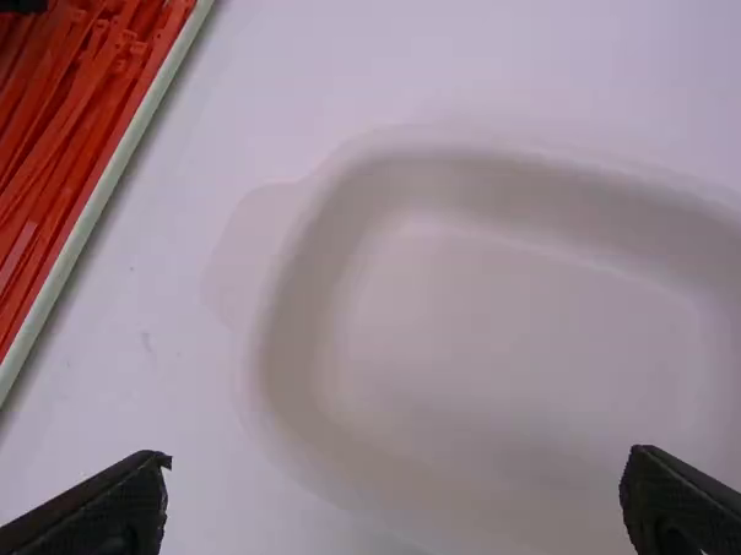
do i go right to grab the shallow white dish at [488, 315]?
yes
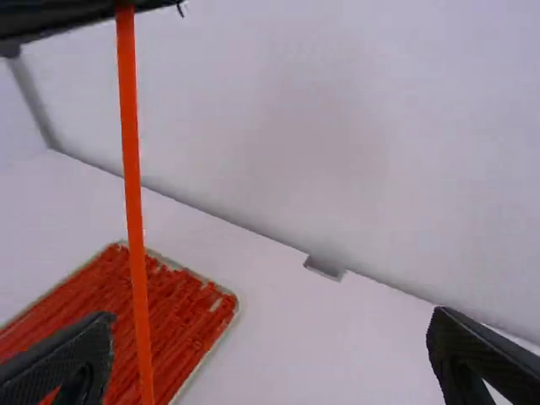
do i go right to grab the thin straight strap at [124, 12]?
no
